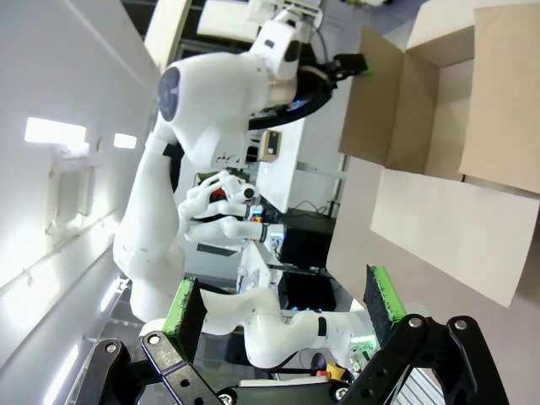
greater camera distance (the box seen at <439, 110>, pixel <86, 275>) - Pixel <86, 275>
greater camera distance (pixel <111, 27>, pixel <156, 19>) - Pixel <156, 19>
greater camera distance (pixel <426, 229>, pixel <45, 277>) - Pixel <45, 277>
